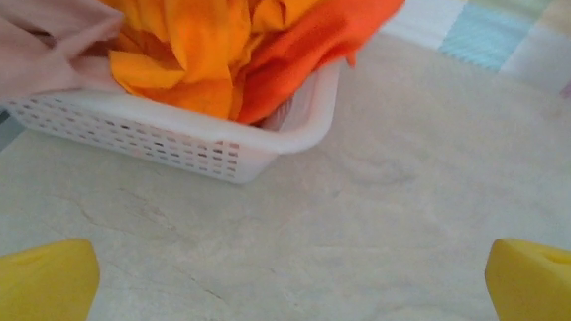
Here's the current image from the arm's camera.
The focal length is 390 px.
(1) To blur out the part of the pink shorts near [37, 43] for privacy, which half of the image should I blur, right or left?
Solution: left
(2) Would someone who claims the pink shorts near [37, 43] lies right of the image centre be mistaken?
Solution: yes
